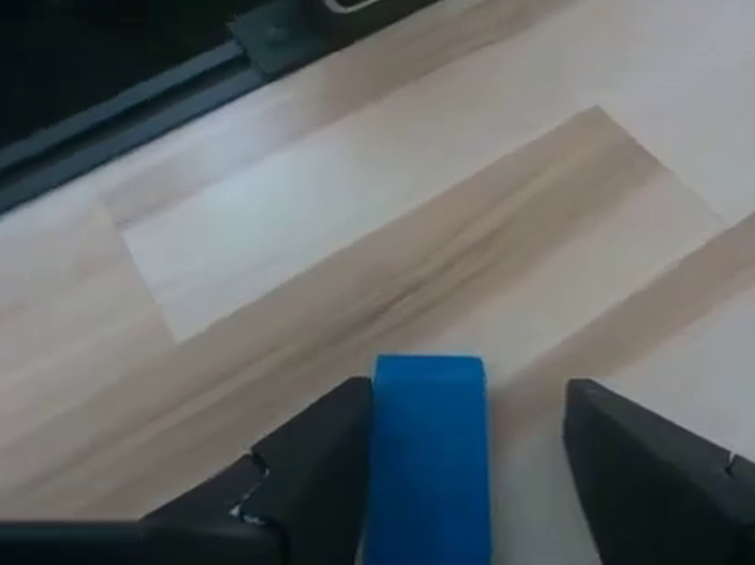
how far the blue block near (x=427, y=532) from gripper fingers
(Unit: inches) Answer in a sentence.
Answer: The blue block near (x=427, y=532) lies roughly 1.2 in from the fingertips.
